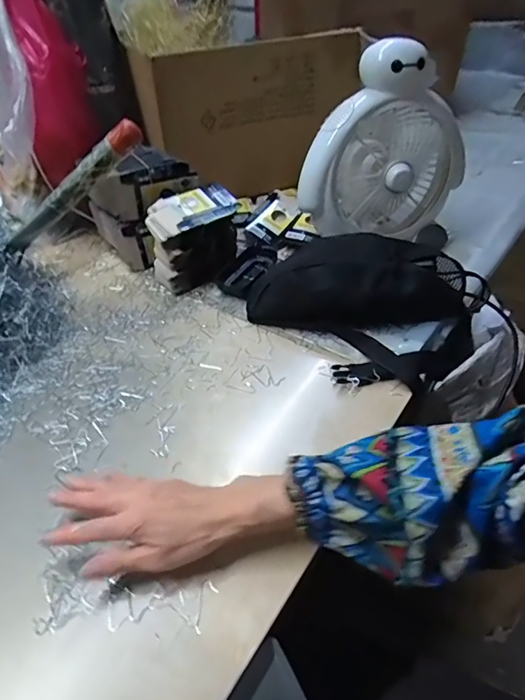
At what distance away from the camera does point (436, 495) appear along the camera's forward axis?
1.051 feet

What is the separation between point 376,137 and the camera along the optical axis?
2.288ft

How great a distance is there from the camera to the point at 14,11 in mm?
595

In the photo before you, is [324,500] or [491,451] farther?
[324,500]

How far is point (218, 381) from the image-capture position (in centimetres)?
54.9

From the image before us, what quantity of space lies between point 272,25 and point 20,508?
1296 mm

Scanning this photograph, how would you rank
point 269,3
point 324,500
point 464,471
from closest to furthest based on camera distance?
point 464,471, point 324,500, point 269,3

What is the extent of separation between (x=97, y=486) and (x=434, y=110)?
63.3 cm

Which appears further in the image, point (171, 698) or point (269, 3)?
point (269, 3)

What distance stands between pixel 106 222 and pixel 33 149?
13.5 cm

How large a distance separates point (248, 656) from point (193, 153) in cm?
71.8

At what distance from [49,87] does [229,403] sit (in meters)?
0.496

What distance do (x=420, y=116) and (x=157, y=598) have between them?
672 millimetres

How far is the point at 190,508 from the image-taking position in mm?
385

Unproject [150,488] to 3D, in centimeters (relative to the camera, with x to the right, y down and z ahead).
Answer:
(-9.8, 12.2, 40.4)

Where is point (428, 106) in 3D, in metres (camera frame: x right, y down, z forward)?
(0.226, -0.332, 0.627)

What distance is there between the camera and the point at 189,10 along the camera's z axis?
1.131 metres

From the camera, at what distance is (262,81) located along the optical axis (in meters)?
0.755

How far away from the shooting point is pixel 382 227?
2.547 ft

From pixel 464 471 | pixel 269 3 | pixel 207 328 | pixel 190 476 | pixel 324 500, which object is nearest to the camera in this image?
pixel 464 471

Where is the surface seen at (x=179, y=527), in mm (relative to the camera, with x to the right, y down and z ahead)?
(-67, 145, 376)

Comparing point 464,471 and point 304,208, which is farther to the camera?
point 304,208

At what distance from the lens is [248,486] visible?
0.402m
